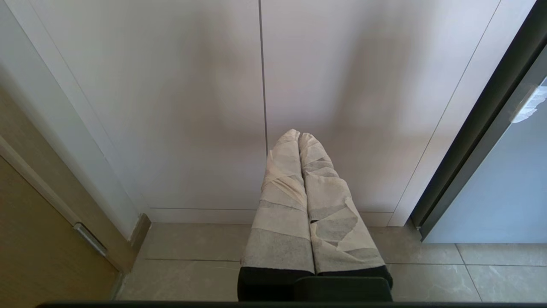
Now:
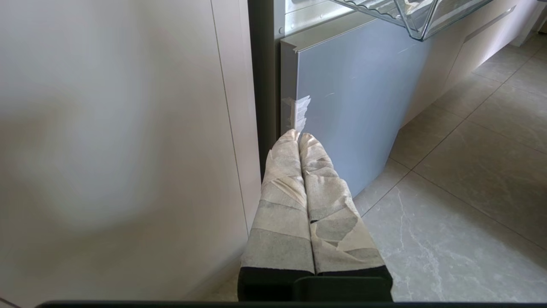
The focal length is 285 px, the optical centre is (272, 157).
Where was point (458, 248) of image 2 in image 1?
out of view
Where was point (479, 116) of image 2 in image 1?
out of view
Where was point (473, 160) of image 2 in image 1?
out of view
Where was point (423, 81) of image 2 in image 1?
out of view
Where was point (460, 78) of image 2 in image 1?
out of view
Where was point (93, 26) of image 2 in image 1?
out of view
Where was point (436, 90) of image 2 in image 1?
out of view
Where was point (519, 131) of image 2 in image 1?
out of view
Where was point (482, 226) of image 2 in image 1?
out of view
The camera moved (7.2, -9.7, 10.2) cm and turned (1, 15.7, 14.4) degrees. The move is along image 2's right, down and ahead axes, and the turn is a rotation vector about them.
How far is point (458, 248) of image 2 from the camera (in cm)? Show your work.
In image 1: out of view, so can't triangulate
Depth by eye ≈ 105.9 cm
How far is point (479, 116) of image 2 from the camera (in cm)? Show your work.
In image 1: out of view, so can't triangulate
Depth by eye ≈ 159.9 cm
